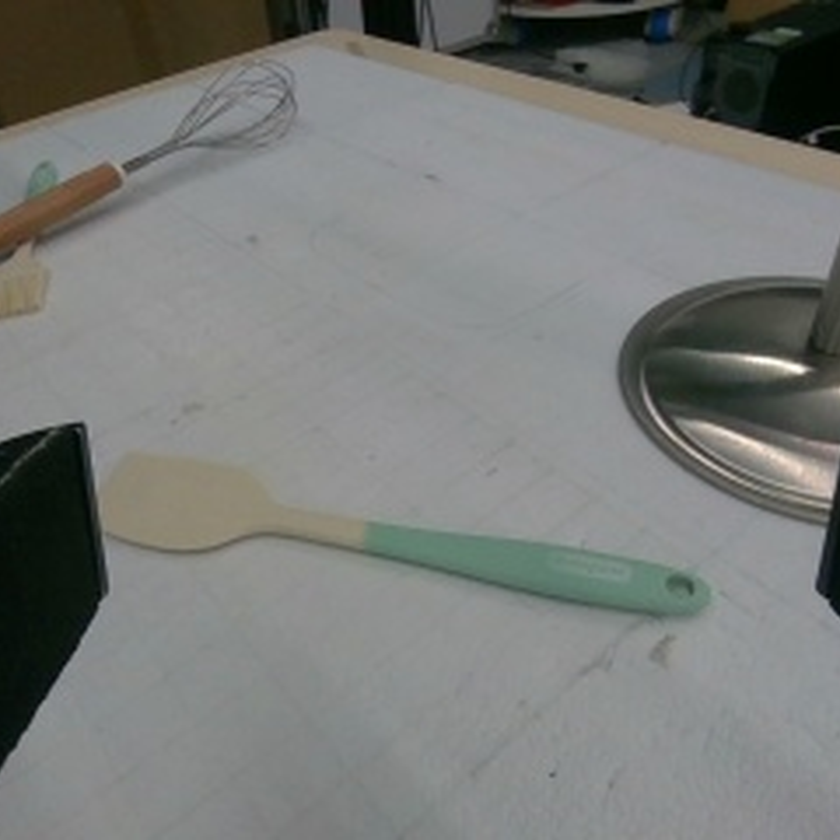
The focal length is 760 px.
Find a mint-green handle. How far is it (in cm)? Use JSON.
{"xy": [596, 579], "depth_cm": 22.5}
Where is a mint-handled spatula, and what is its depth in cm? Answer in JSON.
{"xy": [180, 502], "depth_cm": 27.5}
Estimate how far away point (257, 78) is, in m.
0.652
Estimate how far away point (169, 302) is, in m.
0.384
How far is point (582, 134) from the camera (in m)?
0.490
